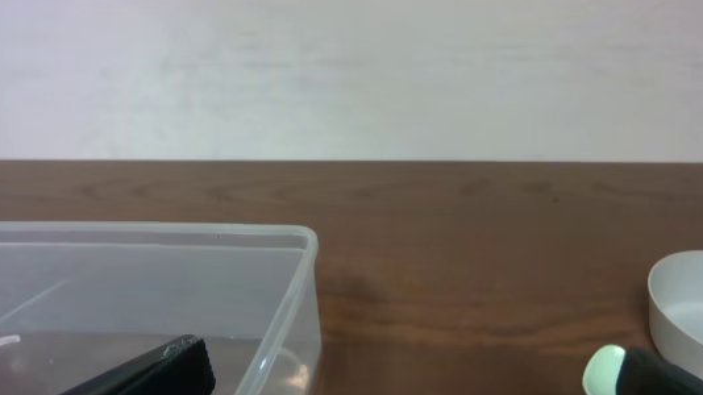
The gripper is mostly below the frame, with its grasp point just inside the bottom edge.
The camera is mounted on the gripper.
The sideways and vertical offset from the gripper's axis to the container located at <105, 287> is 22.9 cm to the left and 10.7 cm down.
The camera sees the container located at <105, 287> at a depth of 31.9 cm.
